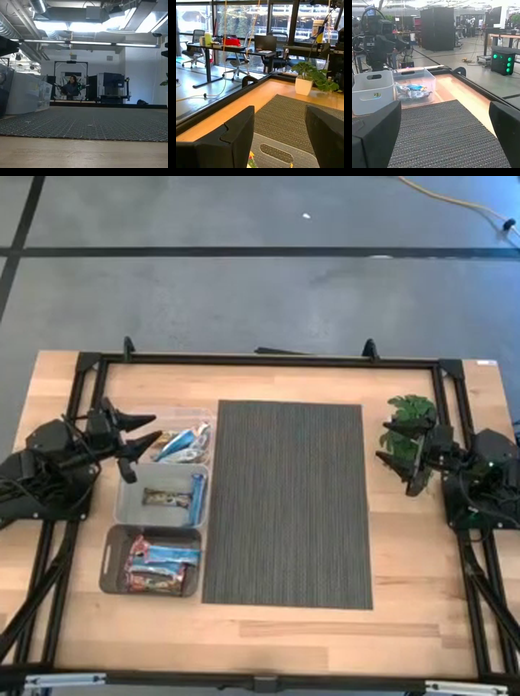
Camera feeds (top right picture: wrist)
### gripper pushed 55 cm where it points... still short of the white bin located at (373, 101)?
Nope

### How much do the fingers need to go left or right to get in line with the white bin located at (373, 101)?
Left by 18.9 cm

